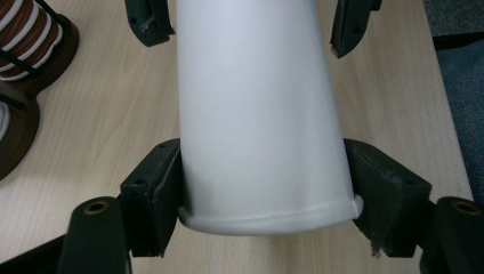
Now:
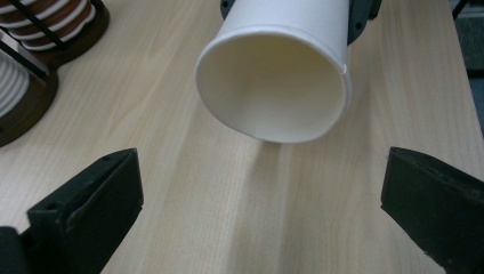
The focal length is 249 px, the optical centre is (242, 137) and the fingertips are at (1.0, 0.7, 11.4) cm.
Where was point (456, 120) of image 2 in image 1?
[427, 107]
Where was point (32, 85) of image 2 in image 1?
[13, 117]
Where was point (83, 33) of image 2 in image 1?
[55, 56]
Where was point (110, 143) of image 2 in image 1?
[98, 167]
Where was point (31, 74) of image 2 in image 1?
[10, 107]
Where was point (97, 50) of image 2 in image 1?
[72, 71]
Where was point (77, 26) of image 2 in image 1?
[47, 50]
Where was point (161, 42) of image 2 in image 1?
[133, 56]
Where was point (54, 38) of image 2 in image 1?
[25, 67]
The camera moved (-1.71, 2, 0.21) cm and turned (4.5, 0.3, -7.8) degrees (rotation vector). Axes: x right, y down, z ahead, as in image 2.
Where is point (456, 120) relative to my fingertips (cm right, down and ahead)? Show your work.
In image 1: (427, 107)
Lens distortion: small
With the camera's turn undone = (427, 107) rotated by (-4.5, -0.3, 7.8) degrees = (426, 152)
Parallax in y = 152 − 120 = 32 px
Pixels from centre = 152 − 137 = 15 px
Depth = (focal length × move down − pixels from centre × move ahead) ÷ parallax = (249 × 2 − 15 × 0.21) ÷ 32 = (498 − 3.15) ÷ 32 = 494.85 ÷ 32 = 15.5 cm
Right of the camera ≈ 13.5 cm
Down from the camera ≈ -1.1 cm
From the fingertips = (right, down, depth) − fingertips = (13.5, -1.1, 15.5) − (1.0, 0.7, 11.4) = (12.5, -1.8, 4.1) cm
Is that point where the fingertips would close? no
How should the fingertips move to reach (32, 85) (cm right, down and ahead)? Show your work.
In image 1: (13, 117)
Lens distortion: small
With the camera's turn undone = (13, 117) rotated by (-4.5, -0.3, 7.8) degrees = (16, 106)
Parallax in y = 106 − 85 = 21 px
Pixels from centre = 106 − 137 = -31 px
Depth = (focal length × move down − pixels from centre × move ahead) ÷ parallax = (249 × 2 − (-31) × 0.21) ÷ 21 = (498 − (-6.51)) ÷ 21 = 504.51 ÷ 21 = 24.0 cm
Right of the camera ≈ -20.5 cm
Down from the camera ≈ -5.1 cm
From the fingertips = (right, down, depth) − fingertips = (-20.5, -5.1, 24.0) − (1.0, 0.7, 11.4) = (-21.5, -5.8, 12.6) cm
Is that point where the fingertips would close? no
